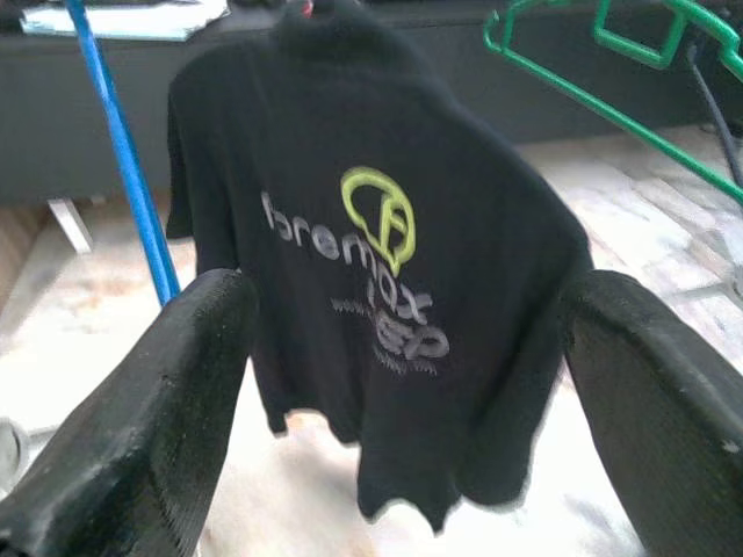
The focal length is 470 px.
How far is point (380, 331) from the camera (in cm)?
39.2
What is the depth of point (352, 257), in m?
0.375
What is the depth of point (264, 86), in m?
0.309
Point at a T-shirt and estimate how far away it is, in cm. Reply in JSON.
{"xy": [383, 266], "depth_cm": 34.2}
